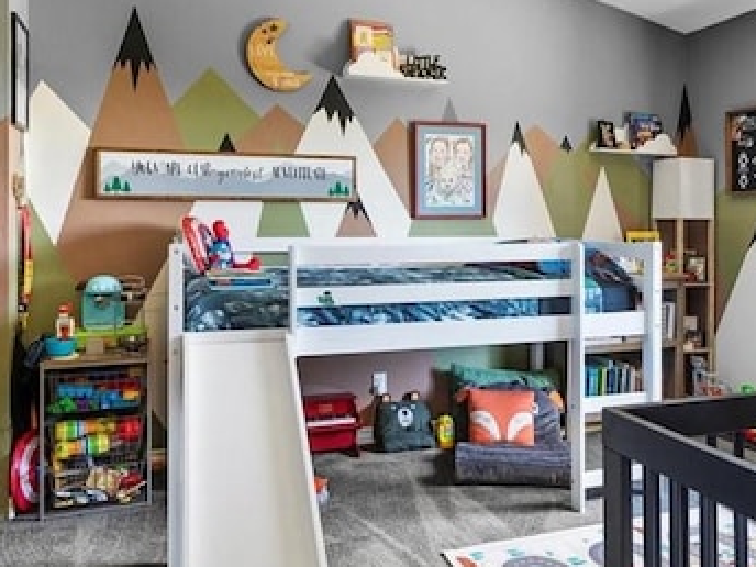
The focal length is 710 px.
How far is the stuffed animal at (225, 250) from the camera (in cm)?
301.5
